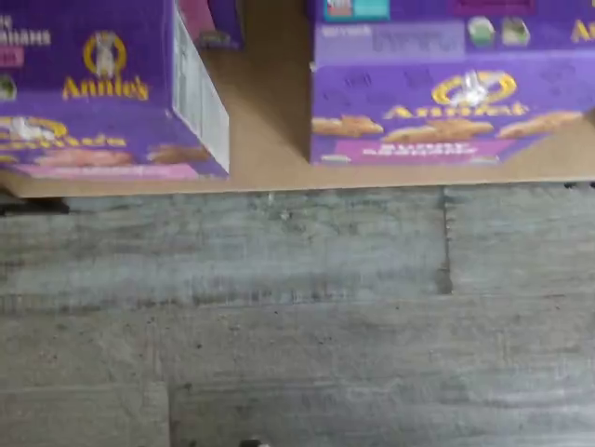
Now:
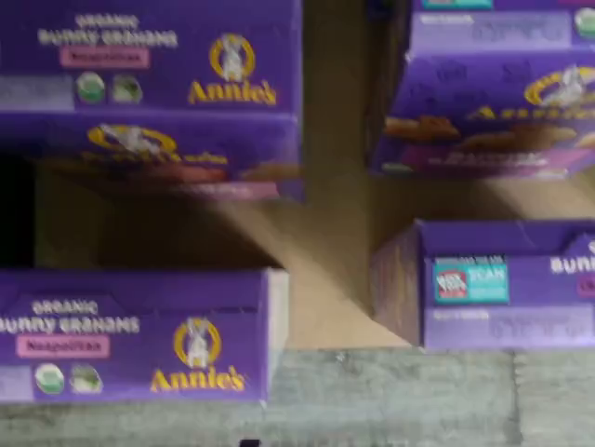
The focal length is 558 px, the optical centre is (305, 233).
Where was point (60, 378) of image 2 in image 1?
out of view
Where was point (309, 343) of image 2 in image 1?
[249, 185]
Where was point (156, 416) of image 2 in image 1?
[108, 272]
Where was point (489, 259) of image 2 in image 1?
out of view
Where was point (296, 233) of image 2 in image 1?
[236, 80]
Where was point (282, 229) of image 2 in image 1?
[222, 76]
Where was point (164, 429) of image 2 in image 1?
[115, 284]
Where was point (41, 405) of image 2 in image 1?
out of view
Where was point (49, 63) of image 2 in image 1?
out of view
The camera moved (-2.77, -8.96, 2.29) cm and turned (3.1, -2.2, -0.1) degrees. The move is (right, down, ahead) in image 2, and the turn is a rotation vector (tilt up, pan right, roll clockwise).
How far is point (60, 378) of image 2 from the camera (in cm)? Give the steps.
In image 1: out of view, so can't triangulate
Depth by eye ≈ 19.1 cm
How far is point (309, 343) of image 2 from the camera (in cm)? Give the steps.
In image 1: (249, 185)
Lens distortion: small
Corrected for the turn = (249, 185) rotated by (-3.1, 2.2, 0.1) degrees = (271, 215)
Disparity in y = 215 − 343 = -128 px
Pixels from centre = 215 − 233 = -18 px
Depth = (focal length × move down − pixels from centre × move ahead) / disparity = (558 × (-8.96) − (-18) × 2.29) / (-128) = (-4999.68 − (-41.22)) / (-128) = -4958.46 / (-128) = 38.7 cm
